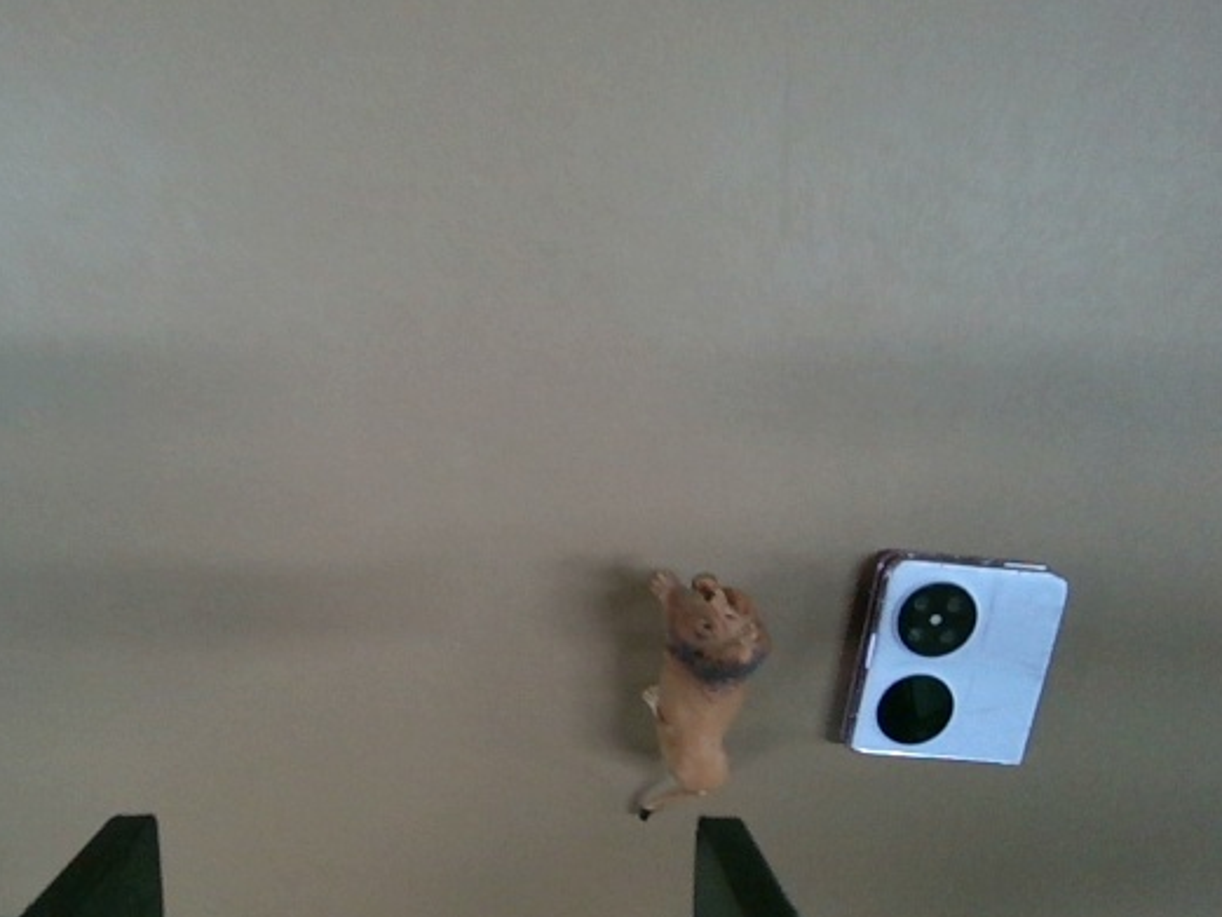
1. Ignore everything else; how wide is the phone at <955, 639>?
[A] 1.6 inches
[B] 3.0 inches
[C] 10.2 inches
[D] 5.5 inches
B
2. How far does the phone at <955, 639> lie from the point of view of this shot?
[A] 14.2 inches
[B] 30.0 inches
A
